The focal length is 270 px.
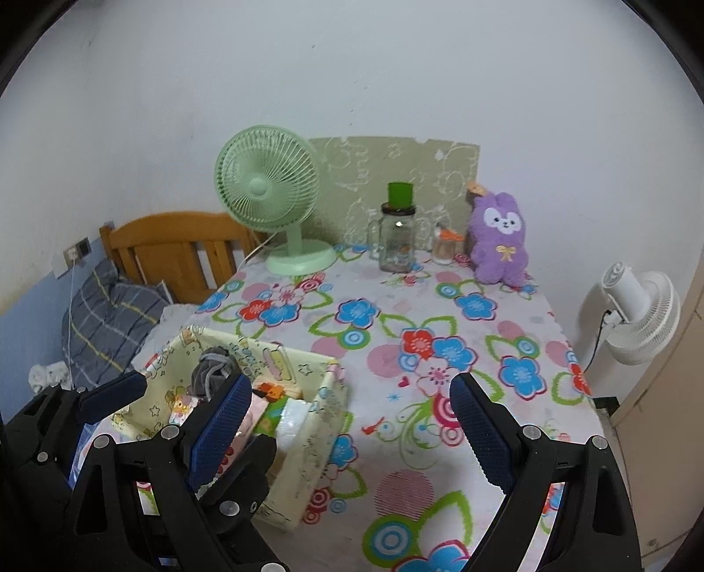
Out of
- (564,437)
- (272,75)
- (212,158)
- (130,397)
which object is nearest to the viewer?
(130,397)

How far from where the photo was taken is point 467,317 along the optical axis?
438mm

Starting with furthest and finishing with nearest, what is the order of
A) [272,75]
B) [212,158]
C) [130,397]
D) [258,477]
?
1. [212,158]
2. [272,75]
3. [130,397]
4. [258,477]

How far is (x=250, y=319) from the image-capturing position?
18.20 inches

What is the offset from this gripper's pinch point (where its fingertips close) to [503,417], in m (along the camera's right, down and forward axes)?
(0.051, 0.003, -0.054)

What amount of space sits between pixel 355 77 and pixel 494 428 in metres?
0.687

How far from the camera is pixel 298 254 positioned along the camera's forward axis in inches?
24.58

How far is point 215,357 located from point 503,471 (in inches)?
10.82

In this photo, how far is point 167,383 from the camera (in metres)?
0.250

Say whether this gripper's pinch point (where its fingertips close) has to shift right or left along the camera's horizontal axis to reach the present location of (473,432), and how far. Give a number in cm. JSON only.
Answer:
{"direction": "right", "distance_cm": 4.5}

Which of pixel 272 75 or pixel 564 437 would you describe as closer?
pixel 564 437

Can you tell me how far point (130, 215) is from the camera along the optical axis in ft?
2.688

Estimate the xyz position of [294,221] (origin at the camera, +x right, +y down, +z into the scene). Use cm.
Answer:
(-10.8, -15.6, 51.0)

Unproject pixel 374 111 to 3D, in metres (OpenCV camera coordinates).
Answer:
(0.057, -0.440, 0.513)

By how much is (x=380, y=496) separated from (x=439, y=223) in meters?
0.601

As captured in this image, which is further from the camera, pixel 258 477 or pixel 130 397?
pixel 130 397

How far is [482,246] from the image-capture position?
0.522 metres

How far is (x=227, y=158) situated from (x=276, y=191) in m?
0.124

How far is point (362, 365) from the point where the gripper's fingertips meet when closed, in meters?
0.243

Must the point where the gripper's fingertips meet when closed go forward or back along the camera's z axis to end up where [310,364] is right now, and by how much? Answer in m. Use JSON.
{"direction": "forward", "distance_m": 0.124}

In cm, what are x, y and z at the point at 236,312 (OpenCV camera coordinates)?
(-21.3, 2.1, 48.1)

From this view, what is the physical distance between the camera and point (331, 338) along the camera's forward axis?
415 mm

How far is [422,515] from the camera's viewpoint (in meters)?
0.193

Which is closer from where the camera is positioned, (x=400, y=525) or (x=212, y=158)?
(x=400, y=525)

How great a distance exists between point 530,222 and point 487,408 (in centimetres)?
68.0

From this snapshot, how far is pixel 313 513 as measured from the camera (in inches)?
7.95

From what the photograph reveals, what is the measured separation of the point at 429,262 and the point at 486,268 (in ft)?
0.466
